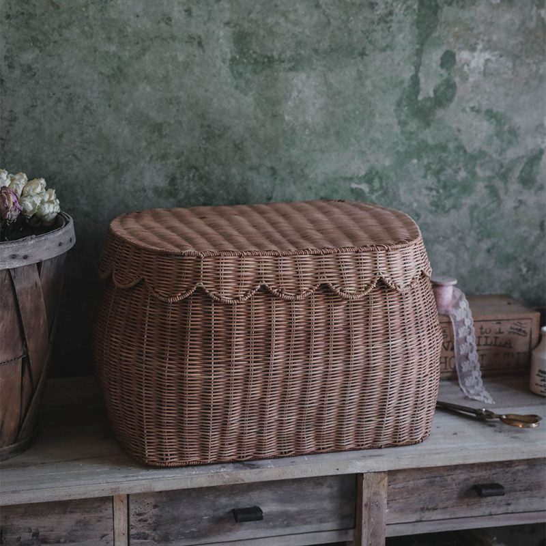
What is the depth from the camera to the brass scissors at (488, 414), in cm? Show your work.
Edge pixels: (436, 407), (539, 422)
True span across the view ≈ 15.8 cm
Span in the image = √((539 - 436)² + (422 - 407)²) = 104 px
Focal length ≈ 1530 px
Distance = focal length × true span / span in the image = 1530 × 15.8 / 104 = 232.4 cm
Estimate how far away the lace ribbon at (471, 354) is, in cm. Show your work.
Edge pixels: (455, 287), (482, 402)
True span across the view ≈ 18.9 cm
Span in the image = √((482 - 455)² + (402 - 287)²) = 118 px
Distance = focal length × true span / span in the image = 1530 × 18.9 / 118 = 245.1 cm
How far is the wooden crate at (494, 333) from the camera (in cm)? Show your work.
Edge pixels: (440, 325), (541, 325)
True span across the view ≈ 16.5 cm
Span in the image = 541 - 440 = 101 px
Distance = focal length × true span / span in the image = 1530 × 16.5 / 101 = 250.0 cm
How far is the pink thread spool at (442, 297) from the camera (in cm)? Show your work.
Edge pixels: (444, 276), (444, 314)
True span across the view ≈ 6.1 cm
Span in the image = 314 - 276 = 38 px
Distance = focal length × true span / span in the image = 1530 × 6.1 / 38 = 245.6 cm
